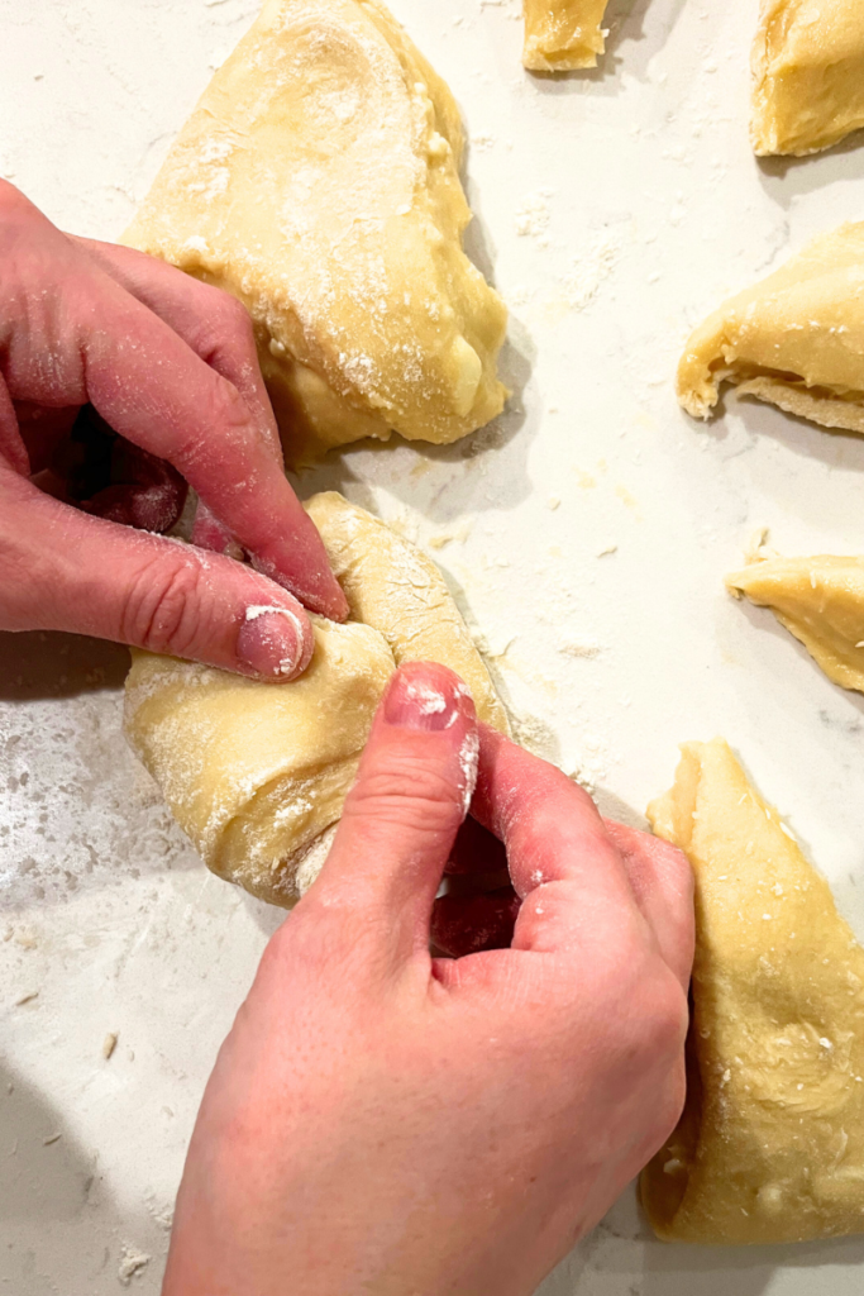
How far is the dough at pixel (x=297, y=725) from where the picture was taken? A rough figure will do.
24 cm
